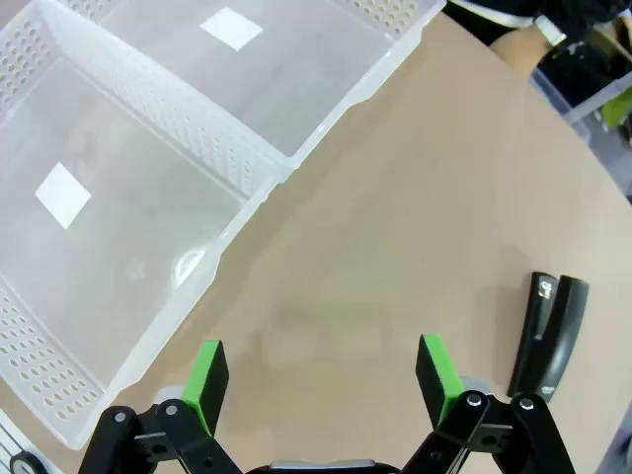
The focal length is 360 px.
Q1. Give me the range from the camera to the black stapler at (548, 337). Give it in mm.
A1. 251 mm

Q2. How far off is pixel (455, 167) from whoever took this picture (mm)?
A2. 298 mm

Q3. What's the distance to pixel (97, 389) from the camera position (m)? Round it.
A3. 0.22 m

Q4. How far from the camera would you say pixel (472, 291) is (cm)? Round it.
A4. 28 cm

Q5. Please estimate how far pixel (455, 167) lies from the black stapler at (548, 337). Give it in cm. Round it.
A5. 17 cm

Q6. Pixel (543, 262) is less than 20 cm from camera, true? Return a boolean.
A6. false

